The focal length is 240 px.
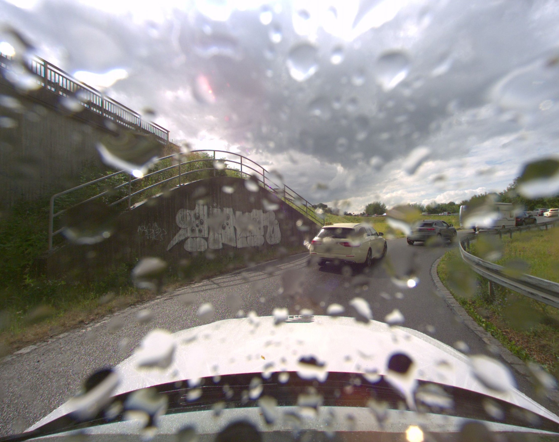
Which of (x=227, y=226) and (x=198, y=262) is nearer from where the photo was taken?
(x=198, y=262)

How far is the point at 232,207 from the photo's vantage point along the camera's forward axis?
11.6 metres

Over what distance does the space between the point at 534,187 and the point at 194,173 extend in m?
86.9

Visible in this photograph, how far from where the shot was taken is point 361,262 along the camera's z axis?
7.55m

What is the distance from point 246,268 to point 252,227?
4582mm

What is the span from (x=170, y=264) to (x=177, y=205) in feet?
7.64

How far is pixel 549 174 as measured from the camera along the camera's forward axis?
64.8m

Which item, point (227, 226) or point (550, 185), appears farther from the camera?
point (550, 185)

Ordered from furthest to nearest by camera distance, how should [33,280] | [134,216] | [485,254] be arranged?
[485,254] > [134,216] > [33,280]

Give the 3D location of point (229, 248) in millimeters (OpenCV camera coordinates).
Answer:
(-2248, 1243, 11175)

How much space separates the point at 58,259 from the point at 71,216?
1504mm

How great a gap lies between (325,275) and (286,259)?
2863 millimetres

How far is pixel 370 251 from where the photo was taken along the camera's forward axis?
26.8ft

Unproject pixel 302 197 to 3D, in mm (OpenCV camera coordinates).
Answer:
(1587, -1534, 16569)

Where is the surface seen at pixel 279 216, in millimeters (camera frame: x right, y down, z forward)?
(1, -239, 14500)

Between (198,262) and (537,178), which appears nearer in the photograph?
(198,262)

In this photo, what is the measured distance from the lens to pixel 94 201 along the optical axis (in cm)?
809

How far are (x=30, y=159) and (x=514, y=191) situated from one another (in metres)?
93.4

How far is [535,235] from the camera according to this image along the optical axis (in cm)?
1630

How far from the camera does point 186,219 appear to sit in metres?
9.23

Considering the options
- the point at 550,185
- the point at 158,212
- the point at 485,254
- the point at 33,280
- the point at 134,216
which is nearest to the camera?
the point at 33,280

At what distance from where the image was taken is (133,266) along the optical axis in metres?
7.23

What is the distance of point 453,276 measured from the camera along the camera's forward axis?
6552 mm
